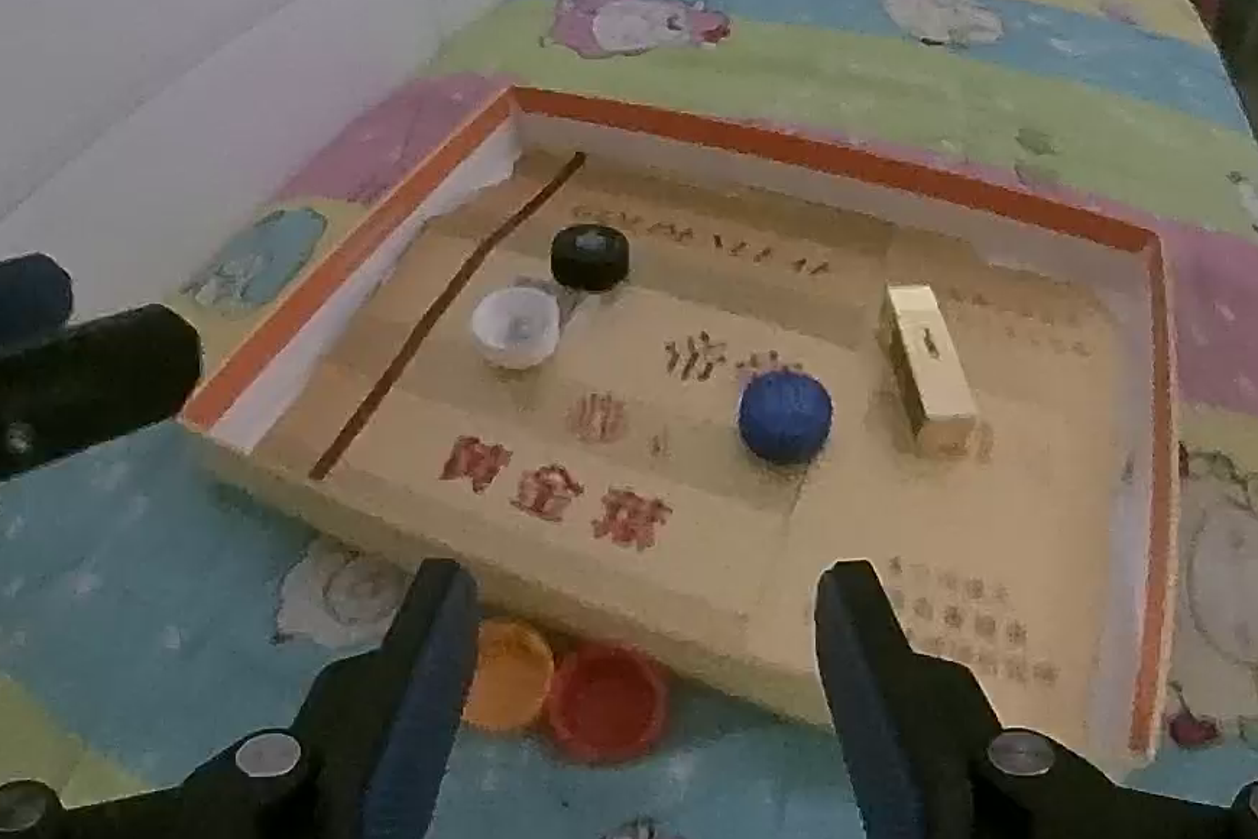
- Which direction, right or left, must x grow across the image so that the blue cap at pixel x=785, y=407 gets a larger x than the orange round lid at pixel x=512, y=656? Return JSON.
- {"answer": "right"}
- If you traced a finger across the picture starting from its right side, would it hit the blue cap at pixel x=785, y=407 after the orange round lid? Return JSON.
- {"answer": "no"}
